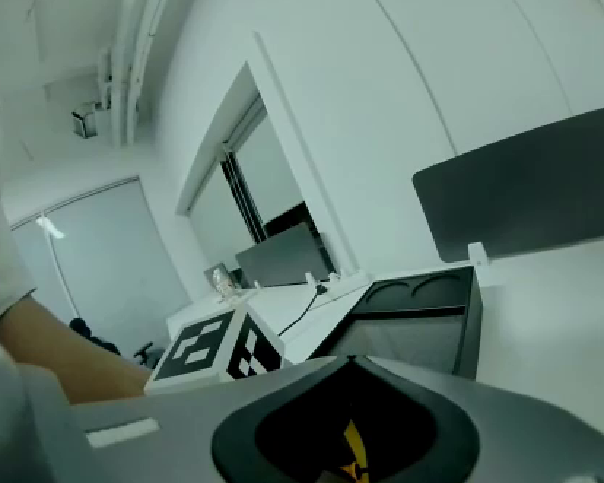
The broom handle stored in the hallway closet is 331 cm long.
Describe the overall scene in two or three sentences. The view is tilted and shows a white room with a window, overhead pipes and white desks with dark divider panels. In front are a white cube with black square patterns on its faces and a dark tray-like object on the desk. Someone's arm is visible at the left, and part of the grey and black gripper fills the bottom edge.
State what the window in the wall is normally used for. A window is normally used to let in light and allow people to see through the wall.
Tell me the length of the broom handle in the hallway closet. The broom handle is 331 cm long.
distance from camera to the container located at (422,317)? Looks like 267 mm.
